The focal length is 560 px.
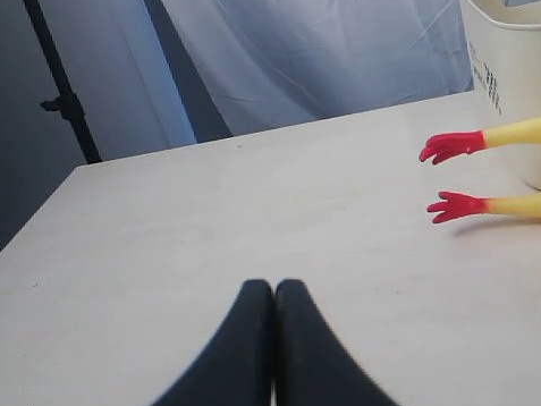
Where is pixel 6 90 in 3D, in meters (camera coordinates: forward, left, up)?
(1.154, 0.548, 0.235)

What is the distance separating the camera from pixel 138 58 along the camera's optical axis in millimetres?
1045

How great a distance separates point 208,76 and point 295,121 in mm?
172

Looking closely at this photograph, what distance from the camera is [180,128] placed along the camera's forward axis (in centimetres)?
108.8

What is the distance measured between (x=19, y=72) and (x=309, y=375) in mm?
1198

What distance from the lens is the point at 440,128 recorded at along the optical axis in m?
0.59

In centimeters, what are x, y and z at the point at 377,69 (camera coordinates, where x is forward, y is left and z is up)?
(82.6, -15.9, 19.9)

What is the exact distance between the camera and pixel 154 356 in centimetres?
41.6

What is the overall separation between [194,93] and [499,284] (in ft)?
2.41

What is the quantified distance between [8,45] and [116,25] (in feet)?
0.80

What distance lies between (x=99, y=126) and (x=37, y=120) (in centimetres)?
12.8

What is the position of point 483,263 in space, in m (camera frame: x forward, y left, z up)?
(0.407, -0.153, -0.043)

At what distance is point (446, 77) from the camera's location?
2.622 ft

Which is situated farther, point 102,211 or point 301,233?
point 102,211

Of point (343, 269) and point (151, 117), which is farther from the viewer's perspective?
point (151, 117)

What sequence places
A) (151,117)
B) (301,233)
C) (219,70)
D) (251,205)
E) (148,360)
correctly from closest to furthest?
(148,360), (301,233), (251,205), (219,70), (151,117)

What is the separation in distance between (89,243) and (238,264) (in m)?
0.19

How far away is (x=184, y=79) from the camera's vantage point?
1.00 m

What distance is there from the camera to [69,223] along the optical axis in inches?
24.99

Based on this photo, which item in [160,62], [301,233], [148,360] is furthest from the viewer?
[160,62]

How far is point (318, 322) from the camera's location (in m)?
0.10

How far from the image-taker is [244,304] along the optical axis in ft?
0.34

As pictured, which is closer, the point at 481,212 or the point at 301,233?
the point at 481,212
